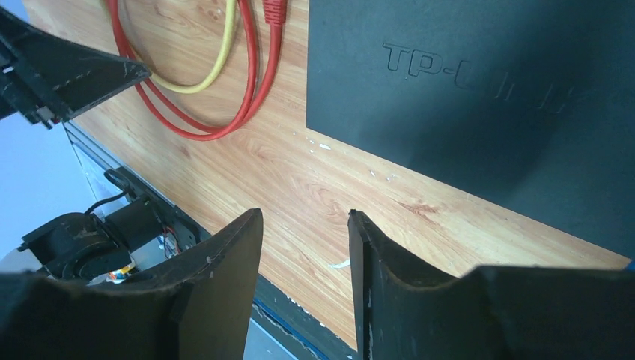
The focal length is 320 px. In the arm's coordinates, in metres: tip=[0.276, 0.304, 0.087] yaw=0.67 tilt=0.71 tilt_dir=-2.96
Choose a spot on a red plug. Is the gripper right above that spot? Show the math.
Red plug: pixel (276, 22)
Spot straight below the gripper: (375, 157)
Offset right in the image ~ -0.066 m
Offset up in the image ~ 0.073 m
Image right, in the arm's axes = (cos(yaw), sin(yaw)) = (cos(0.67), sin(0.67)) = (0.784, 0.621)
Image up, in the arm's axes = (-sin(yaw), cos(yaw)) = (-0.621, 0.784)
Move = offset right * image right + offset up * image up = -0.066 * (0.784, 0.621) + 0.073 * (-0.621, 0.784) = (-0.097, 0.016) m
New position = tip + move = (0.276, 0.304) + (-0.097, 0.016) = (0.179, 0.320) m
Distance to move = sqrt((-0.097)**2 + 0.016**2) = 0.098 m
Lined up (within 0.02 m)? 0.098 >= 0.02, so no
